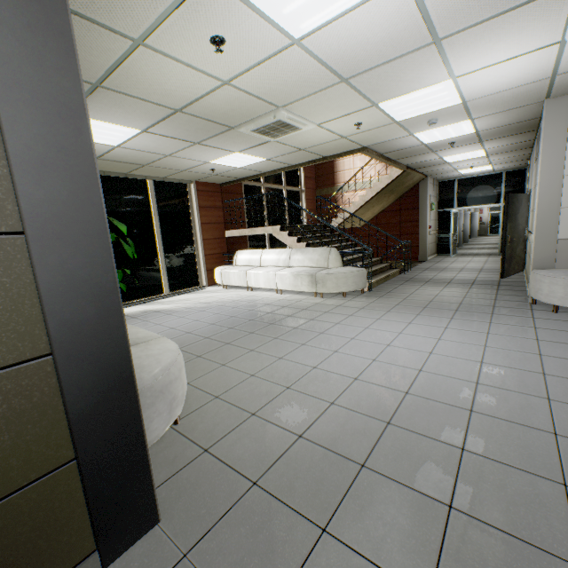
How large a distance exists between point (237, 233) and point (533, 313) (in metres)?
7.65

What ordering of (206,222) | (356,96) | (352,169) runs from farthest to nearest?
(352,169) > (206,222) > (356,96)

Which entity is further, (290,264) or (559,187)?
(290,264)

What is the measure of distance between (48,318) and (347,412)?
7.14 ft

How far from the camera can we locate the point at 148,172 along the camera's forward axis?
7215 millimetres

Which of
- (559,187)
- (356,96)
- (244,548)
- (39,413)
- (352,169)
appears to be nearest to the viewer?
(39,413)

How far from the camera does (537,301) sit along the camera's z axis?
498 centimetres

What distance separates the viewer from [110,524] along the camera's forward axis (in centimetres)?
138

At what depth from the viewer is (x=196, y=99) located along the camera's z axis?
3664mm

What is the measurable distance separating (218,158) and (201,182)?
2.70m

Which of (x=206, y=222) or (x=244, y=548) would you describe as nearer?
(x=244, y=548)

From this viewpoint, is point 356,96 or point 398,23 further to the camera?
point 356,96

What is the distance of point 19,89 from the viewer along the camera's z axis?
105cm

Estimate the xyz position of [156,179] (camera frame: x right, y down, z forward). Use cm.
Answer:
(-348, -285, 777)

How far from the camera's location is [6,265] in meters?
1.07

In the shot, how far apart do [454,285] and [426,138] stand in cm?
340

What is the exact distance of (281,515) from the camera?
158 centimetres

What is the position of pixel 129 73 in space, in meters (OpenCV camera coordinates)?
(-1.62, -2.20, 2.96)

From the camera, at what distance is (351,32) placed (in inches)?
102

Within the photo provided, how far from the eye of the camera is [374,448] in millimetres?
1998

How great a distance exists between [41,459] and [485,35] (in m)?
4.64

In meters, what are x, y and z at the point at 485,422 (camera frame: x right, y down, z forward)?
(1.55, 1.06, 2.18)

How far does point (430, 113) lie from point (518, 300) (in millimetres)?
3695
